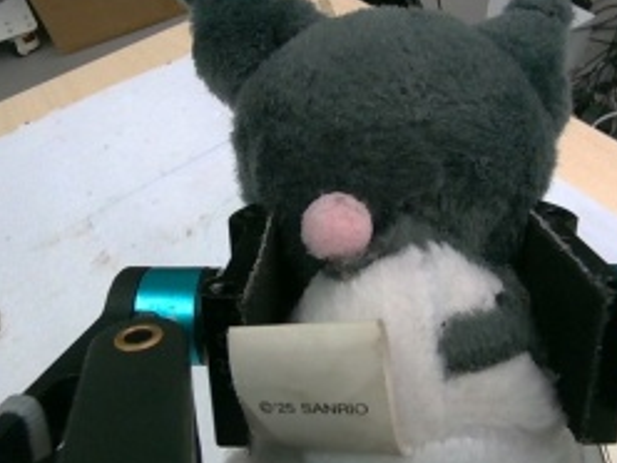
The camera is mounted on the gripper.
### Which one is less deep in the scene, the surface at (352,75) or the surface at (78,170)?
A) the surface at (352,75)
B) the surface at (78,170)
A)

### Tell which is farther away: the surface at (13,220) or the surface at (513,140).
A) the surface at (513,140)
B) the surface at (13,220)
B)

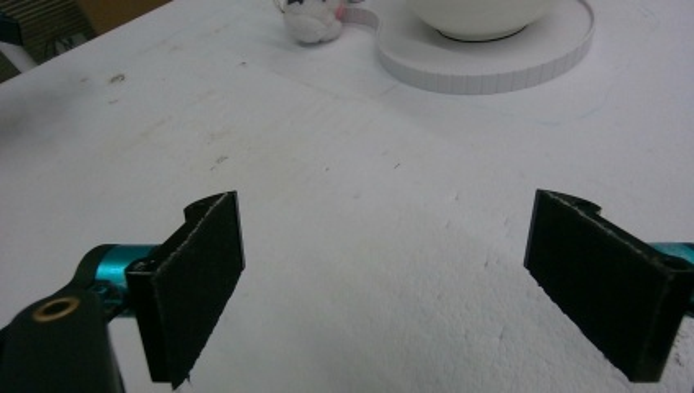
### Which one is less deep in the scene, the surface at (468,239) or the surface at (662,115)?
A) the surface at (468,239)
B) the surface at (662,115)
A)

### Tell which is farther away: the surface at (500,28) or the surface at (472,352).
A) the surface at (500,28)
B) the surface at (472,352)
A)

